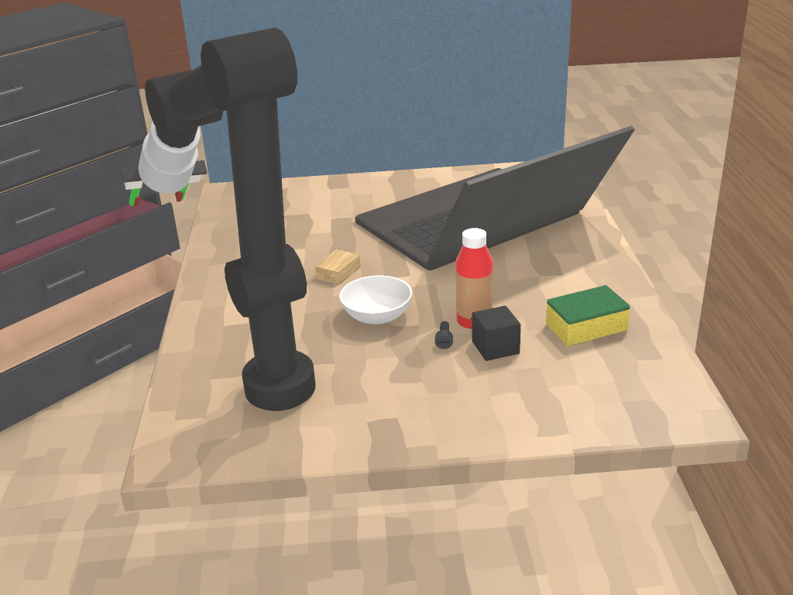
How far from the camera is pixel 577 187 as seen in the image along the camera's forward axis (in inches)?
53.55

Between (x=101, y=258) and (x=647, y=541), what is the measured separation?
5.244 ft

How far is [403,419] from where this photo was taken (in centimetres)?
103.2

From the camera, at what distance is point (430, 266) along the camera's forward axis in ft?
4.29

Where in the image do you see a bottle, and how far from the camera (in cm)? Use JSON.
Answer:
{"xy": [473, 276], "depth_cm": 114.3}

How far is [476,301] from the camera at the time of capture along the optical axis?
1.16 m

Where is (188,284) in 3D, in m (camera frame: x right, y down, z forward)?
(-0.299, -0.018, 1.314)

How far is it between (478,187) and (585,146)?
18.5 centimetres

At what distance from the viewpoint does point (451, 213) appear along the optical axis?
47.78 inches

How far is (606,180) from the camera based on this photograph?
3.41 meters

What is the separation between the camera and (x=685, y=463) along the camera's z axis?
988 mm

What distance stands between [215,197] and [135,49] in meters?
3.25

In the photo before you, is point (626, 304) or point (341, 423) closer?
point (341, 423)

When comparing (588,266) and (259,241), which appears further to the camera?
(588,266)

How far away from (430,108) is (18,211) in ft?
4.10

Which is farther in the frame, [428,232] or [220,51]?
[428,232]

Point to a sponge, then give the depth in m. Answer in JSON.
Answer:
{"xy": [587, 314], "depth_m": 1.129}

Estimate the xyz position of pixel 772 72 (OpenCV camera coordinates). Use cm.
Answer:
(60.2, -36.0, 146.4)

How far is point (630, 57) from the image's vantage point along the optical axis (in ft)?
15.06
